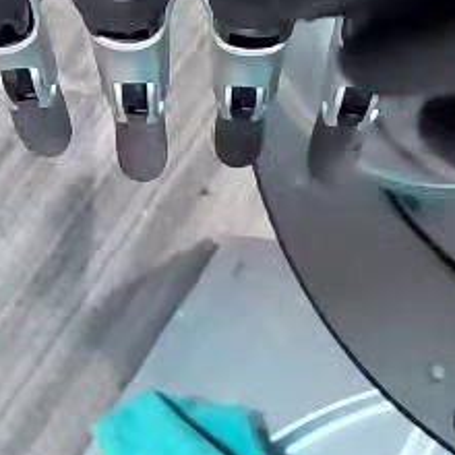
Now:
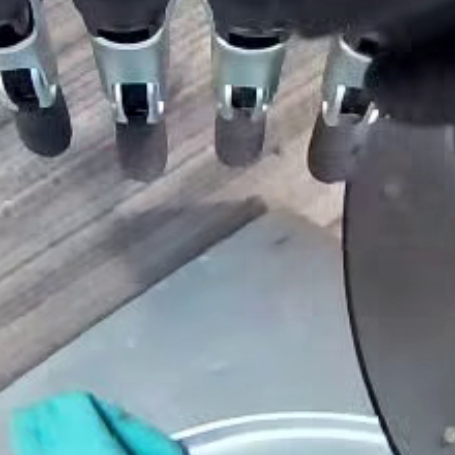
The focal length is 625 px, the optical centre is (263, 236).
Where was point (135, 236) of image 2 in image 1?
[112, 319]
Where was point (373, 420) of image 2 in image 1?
[371, 392]
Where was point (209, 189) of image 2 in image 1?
[161, 247]
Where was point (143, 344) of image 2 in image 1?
hidden
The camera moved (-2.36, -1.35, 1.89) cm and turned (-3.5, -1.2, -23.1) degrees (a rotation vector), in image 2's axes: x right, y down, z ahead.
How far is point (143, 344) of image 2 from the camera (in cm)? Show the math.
In image 1: hidden, so can't triangulate
Estimated depth ≈ 48.1 cm
